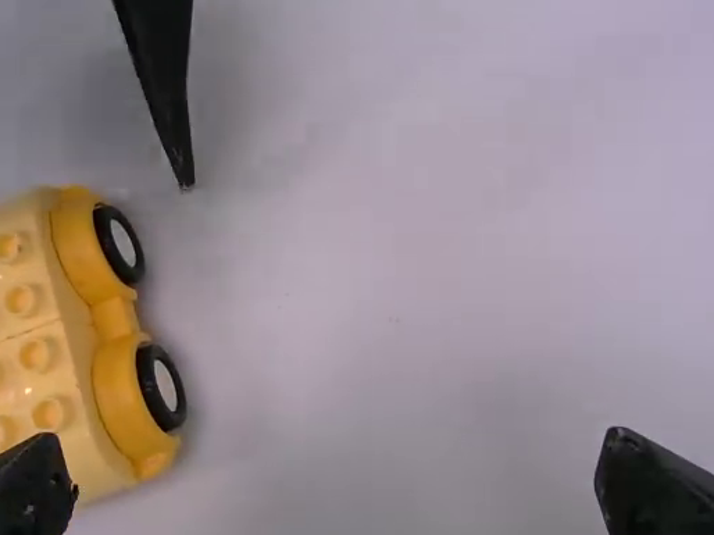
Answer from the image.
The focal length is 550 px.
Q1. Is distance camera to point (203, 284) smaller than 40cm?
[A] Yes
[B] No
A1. [A] Yes

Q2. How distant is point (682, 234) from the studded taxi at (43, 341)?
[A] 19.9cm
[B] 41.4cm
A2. [A] 19.9cm

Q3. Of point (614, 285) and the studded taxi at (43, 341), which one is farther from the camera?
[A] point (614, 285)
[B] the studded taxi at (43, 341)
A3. [A] point (614, 285)

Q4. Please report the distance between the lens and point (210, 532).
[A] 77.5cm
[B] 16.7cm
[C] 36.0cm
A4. [B] 16.7cm

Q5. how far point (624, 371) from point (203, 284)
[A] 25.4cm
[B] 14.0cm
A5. [B] 14.0cm

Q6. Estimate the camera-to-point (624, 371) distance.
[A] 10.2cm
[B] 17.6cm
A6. [B] 17.6cm

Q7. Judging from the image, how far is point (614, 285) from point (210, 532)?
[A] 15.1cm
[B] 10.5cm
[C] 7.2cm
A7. [A] 15.1cm

